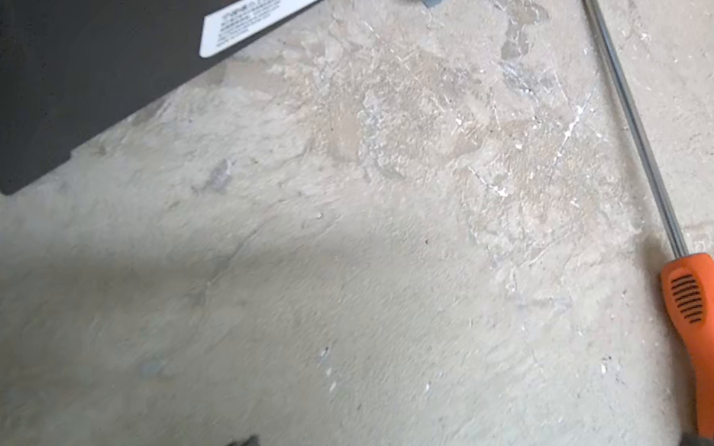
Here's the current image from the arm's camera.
the surface at x=689, y=92 or the surface at x=198, y=75 farther away:
The surface at x=689, y=92
depth at the surface at x=592, y=430:
17.4 cm
the surface at x=450, y=295 camera range:
17.7 cm
